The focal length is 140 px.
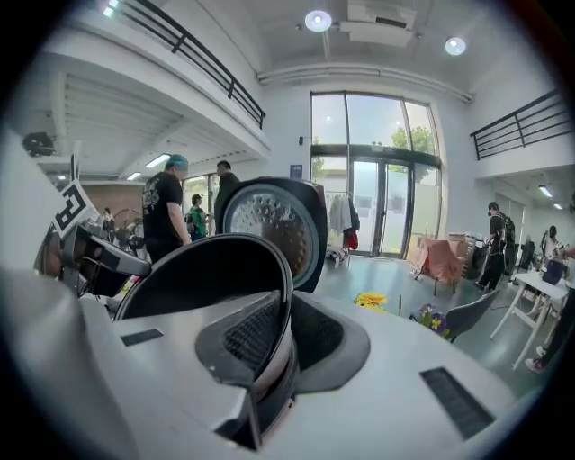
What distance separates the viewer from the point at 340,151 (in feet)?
9.638

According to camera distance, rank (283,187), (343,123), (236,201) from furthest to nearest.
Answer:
(343,123)
(236,201)
(283,187)

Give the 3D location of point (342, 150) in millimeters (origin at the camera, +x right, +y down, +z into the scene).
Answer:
(1350, -1942, 2920)

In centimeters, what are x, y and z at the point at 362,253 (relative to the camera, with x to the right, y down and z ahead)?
(190.5, 60.6, 320.4)

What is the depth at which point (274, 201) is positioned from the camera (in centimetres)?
25.3

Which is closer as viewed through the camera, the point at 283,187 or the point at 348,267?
the point at 283,187

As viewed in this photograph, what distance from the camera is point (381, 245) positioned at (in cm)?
304.0

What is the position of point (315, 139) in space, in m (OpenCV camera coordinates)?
(0.708, -2.306, 3.027)

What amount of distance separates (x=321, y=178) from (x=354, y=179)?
0.802 m

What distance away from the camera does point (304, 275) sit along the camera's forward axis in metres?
0.266

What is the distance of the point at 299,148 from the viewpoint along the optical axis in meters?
2.978

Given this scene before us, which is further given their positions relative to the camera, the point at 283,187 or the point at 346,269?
the point at 346,269

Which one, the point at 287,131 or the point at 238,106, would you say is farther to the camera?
the point at 287,131

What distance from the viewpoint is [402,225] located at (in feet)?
9.285

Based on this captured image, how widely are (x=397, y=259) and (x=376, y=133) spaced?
3.237 m

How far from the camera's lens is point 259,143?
106.88 inches

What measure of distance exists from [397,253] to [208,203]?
5.853m

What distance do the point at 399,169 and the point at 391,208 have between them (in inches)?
39.87

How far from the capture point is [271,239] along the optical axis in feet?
0.927

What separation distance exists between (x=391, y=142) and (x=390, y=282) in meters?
3.274

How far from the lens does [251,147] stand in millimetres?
2469

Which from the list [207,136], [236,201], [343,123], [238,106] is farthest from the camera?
[343,123]

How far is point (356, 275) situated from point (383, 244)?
144.0 centimetres
